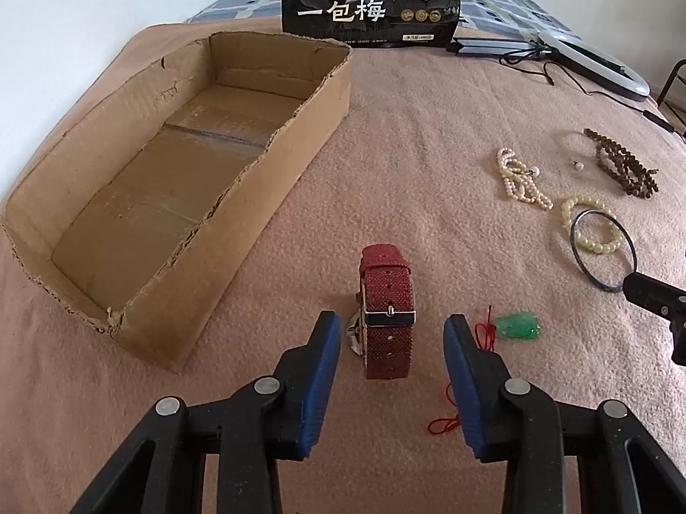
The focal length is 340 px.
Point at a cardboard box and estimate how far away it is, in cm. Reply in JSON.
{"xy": [140, 216], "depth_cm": 18.9}
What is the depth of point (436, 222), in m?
0.222
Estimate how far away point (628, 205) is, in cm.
26.2
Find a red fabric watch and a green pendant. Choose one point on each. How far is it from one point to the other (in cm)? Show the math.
Red fabric watch: pixel (386, 285), depth ~ 13.2 cm
Green pendant: pixel (523, 325), depth ~ 17.9 cm
Gap across the image ~ 8.5 cm
Depth gap = 17.9 - 13.2 = 4.7 cm
Distance = sqrt(gap across the image**2 + depth gap**2) = sqrt(8.5**2 + 4.7**2) = 9.7 cm
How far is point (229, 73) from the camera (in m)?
0.286
